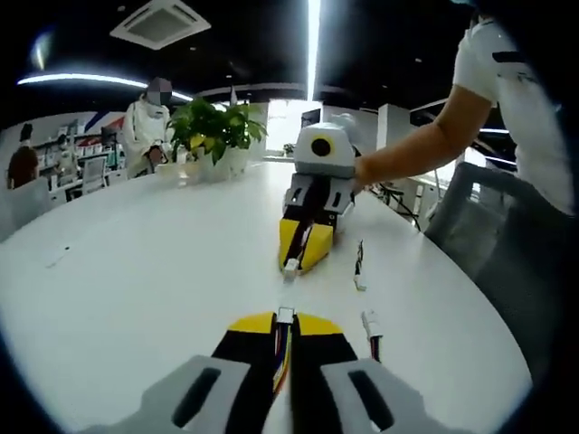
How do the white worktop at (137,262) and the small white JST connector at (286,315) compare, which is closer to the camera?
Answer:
Of the white worktop at (137,262) and the small white JST connector at (286,315), the shallower in depth is the small white JST connector.
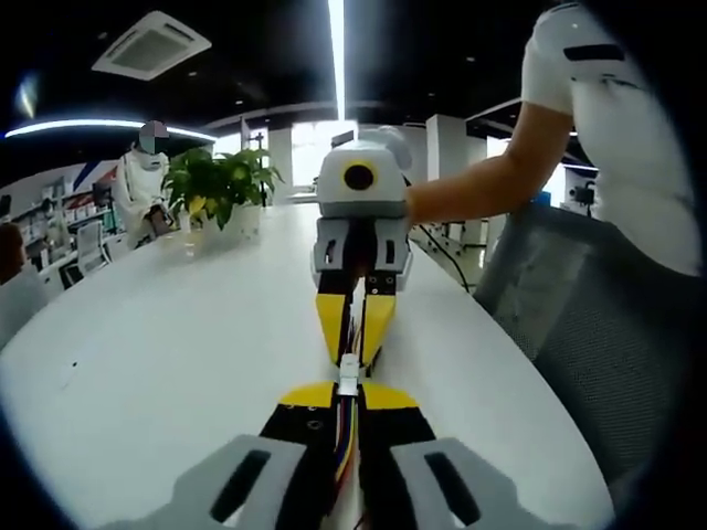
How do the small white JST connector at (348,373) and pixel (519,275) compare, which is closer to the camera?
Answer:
Of the small white JST connector at (348,373) and pixel (519,275), the shallower in depth is the small white JST connector at (348,373).
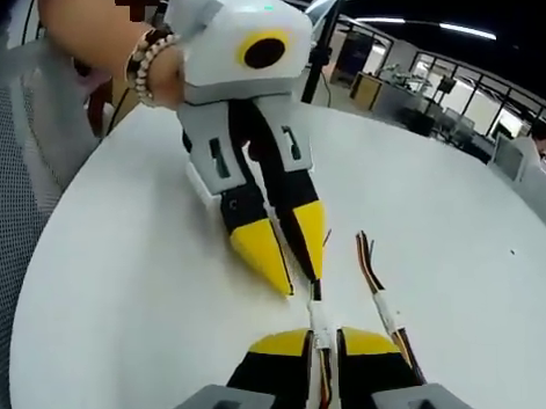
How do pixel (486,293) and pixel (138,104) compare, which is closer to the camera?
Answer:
Of pixel (486,293) and pixel (138,104), the shallower in depth is pixel (486,293).
